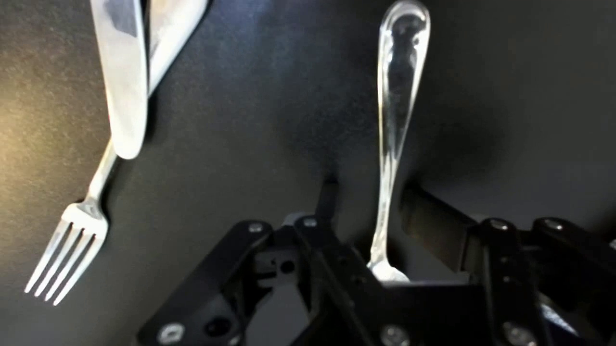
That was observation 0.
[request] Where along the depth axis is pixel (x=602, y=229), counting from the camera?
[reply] Close to 0.164 metres.
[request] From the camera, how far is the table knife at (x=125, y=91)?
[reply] Its depth is about 0.151 metres.
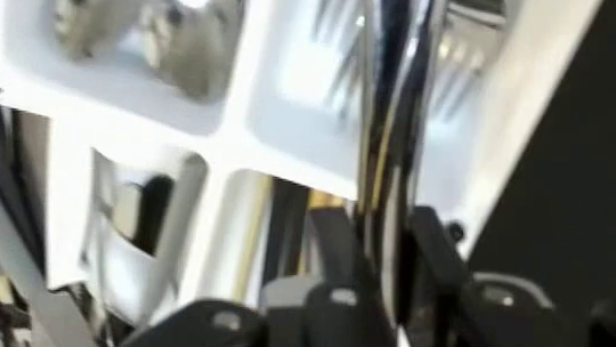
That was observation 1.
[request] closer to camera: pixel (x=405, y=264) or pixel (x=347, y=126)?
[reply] pixel (x=405, y=264)
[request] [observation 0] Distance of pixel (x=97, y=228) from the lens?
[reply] It's roughly 0.194 metres from the lens.
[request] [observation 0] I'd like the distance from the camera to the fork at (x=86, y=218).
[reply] Approximately 0.190 metres.
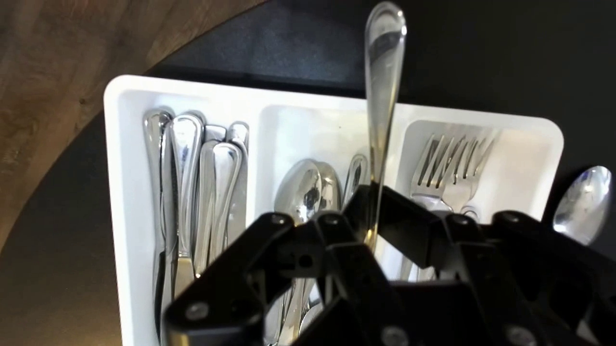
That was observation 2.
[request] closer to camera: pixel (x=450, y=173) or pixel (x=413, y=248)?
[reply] Should be pixel (x=413, y=248).
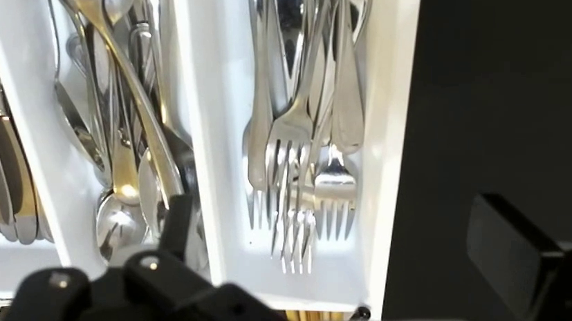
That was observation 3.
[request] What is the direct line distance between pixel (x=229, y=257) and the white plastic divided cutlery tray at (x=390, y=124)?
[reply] I get 0.122 metres.
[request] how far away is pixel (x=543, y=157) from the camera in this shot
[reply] That's 0.297 metres.
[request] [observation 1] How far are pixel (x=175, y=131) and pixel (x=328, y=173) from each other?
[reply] I get 0.059 metres.
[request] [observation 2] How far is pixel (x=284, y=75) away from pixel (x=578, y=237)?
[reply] Roughly 0.262 metres in a straight line.
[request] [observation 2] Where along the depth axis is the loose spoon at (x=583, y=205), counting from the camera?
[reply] Close to 0.270 metres.
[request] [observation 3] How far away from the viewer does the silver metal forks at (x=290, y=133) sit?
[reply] It's roughly 0.284 metres from the lens.
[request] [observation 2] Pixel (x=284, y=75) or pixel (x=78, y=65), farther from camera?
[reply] I'd go with pixel (x=78, y=65).
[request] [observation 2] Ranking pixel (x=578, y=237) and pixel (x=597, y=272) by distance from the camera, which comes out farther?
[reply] Pixel (x=578, y=237) sits farther back.
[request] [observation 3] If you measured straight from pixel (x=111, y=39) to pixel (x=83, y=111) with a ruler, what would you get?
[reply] Straight line: 0.049 metres.
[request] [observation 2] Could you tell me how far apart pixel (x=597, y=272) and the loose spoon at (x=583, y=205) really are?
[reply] About 0.217 metres.
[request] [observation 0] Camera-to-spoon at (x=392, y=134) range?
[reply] 0.150 metres, roughly.
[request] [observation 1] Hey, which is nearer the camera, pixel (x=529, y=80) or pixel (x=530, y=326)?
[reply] It looks like pixel (x=530, y=326) is nearer.
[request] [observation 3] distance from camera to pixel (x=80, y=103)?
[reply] Its depth is about 0.277 metres.
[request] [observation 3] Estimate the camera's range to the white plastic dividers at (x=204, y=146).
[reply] Around 0.251 metres.
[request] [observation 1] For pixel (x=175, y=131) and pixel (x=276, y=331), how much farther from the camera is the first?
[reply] Around 0.181 metres, I think.
